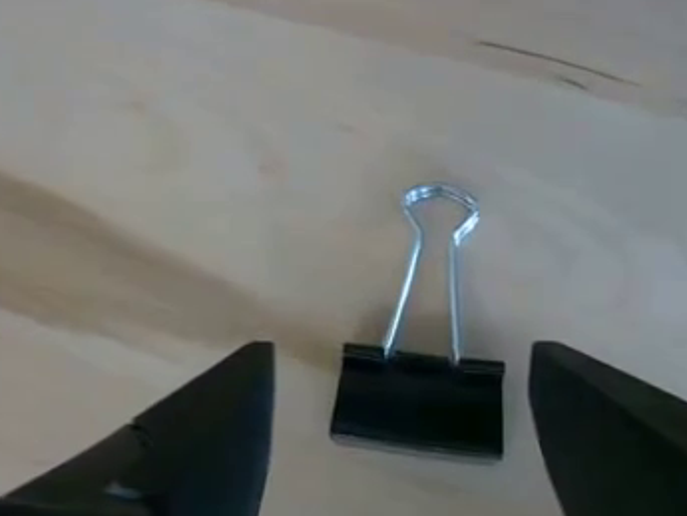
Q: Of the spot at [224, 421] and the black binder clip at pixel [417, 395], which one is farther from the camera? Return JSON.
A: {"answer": "black binder clip at pixel [417, 395]"}
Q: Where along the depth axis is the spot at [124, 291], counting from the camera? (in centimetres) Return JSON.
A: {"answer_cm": 15}
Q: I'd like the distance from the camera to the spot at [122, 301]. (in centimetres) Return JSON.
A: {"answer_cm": 14}
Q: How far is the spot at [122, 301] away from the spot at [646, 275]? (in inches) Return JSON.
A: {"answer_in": 4}
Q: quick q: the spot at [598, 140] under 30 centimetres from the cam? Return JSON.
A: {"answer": true}
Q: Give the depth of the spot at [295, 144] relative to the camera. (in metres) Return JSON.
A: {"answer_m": 0.15}
